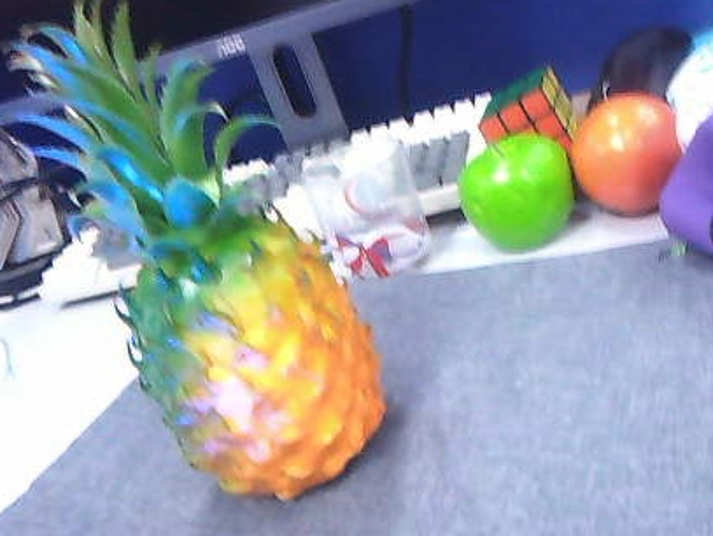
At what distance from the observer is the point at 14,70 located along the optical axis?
70.0cm

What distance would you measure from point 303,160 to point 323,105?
0.180 feet

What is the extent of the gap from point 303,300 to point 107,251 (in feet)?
1.55

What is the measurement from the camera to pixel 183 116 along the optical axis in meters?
0.32

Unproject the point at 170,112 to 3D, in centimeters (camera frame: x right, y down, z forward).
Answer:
(-7.2, -6.0, 32.1)

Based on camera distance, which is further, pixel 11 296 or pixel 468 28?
pixel 11 296

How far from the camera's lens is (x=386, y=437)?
382mm

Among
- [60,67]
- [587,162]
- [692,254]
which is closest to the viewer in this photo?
[60,67]

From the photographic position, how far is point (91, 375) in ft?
2.04

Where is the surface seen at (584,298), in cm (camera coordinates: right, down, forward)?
(12.5, 1.7, 42.8)

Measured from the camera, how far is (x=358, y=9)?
2.001 feet

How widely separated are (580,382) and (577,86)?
43.5 centimetres

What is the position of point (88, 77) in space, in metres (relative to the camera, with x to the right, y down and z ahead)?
(-0.100, -0.071, 0.313)

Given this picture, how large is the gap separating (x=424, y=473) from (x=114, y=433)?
0.22 m

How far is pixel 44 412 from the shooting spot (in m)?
0.59

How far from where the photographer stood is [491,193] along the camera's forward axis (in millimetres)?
534

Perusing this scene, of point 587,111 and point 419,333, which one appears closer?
point 419,333

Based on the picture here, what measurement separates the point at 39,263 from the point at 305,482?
0.56 meters

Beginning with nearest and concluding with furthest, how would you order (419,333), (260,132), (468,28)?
(419,333) → (468,28) → (260,132)

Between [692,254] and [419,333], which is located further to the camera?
[419,333]

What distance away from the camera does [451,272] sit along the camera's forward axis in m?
0.52

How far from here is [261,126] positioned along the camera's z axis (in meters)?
0.83

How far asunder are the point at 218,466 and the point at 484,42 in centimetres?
50.0
